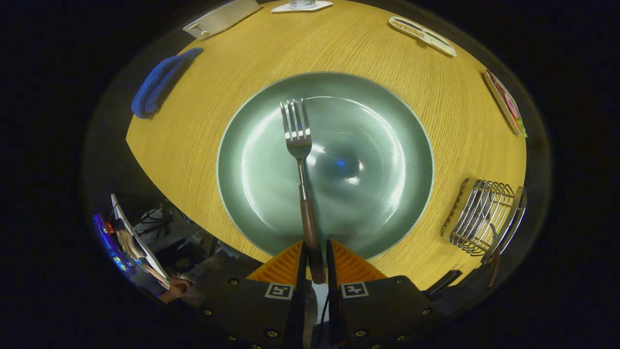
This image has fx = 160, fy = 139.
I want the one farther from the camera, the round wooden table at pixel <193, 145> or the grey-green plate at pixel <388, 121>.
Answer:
round wooden table
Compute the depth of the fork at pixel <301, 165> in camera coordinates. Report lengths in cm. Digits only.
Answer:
14.9
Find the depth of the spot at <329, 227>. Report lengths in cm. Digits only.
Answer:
15.7
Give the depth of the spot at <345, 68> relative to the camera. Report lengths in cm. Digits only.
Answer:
14.3
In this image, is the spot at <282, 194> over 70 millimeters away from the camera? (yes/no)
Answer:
Yes.
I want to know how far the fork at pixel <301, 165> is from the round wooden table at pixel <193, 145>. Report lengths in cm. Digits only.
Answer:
16.2
